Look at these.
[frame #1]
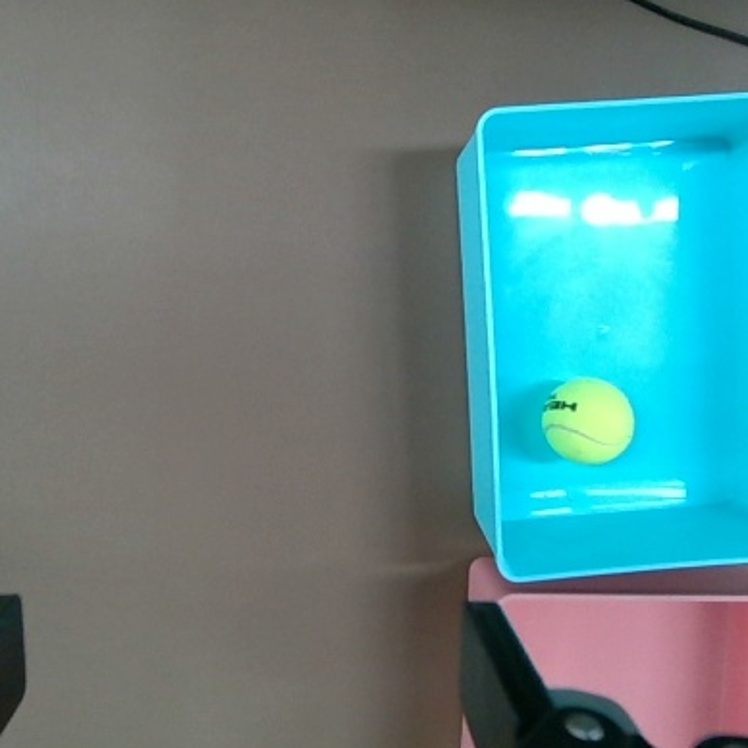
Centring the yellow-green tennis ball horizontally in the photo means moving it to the left.
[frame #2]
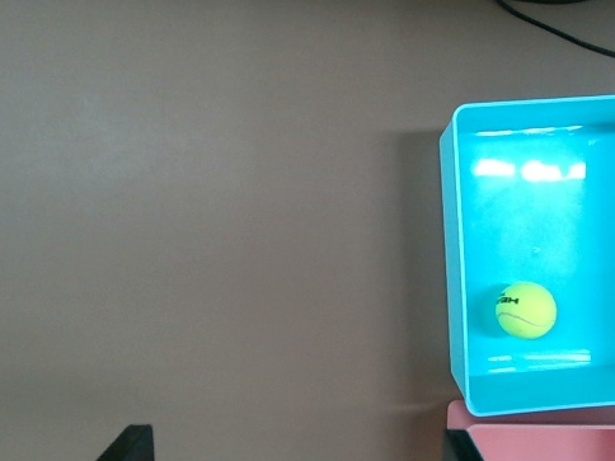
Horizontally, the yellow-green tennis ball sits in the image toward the right.
